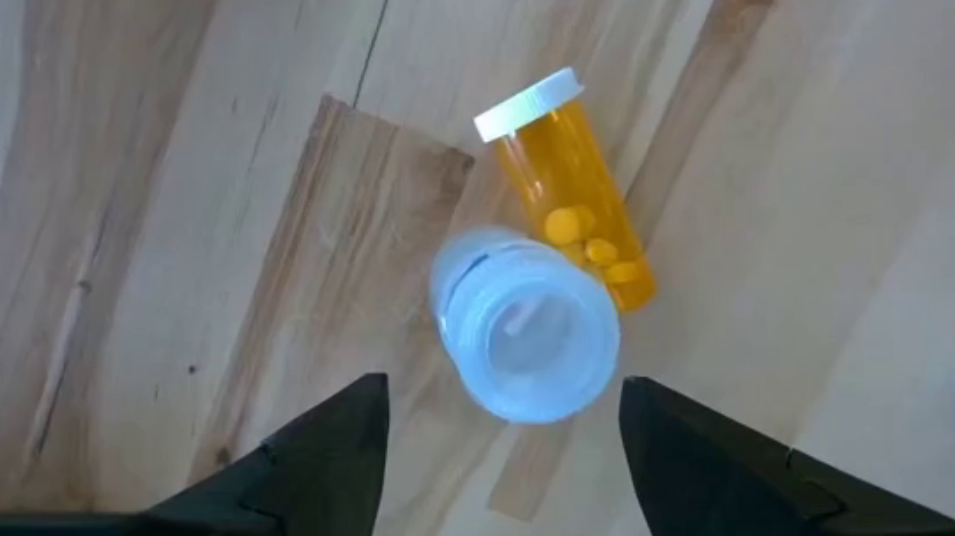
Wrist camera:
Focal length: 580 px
With the gripper as reference, the orange bottle @ (575,191) sits to the right.
In this camera frame, the fingers aim at the upright blue-grey bottle @ (526,326) once they move up.
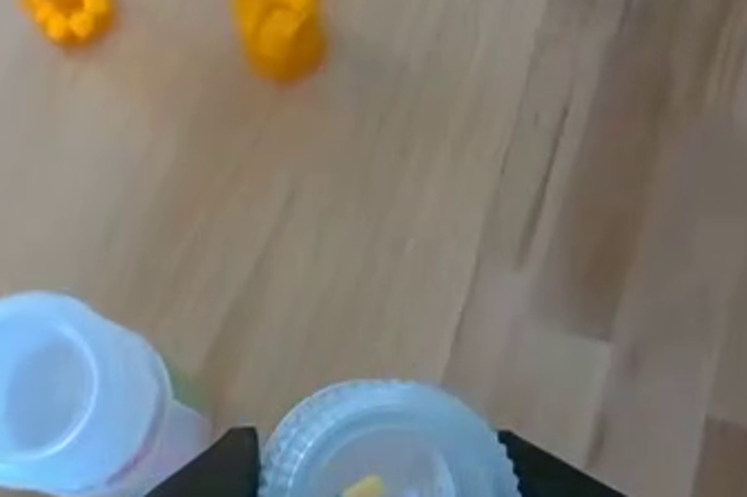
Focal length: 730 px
With the gripper as reference, the white-capped bottle @ (47,388) sits to the left.
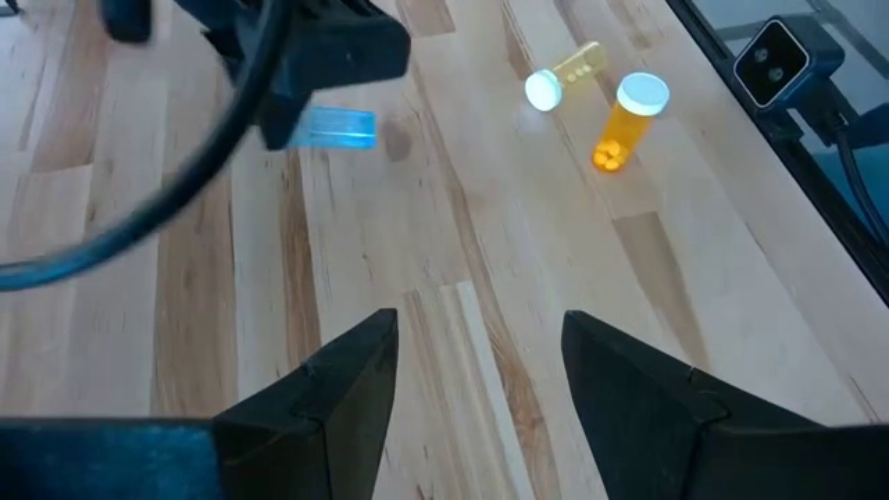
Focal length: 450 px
With the gripper as reference, the small blue medicine bottle @ (335,128) sits to the left.
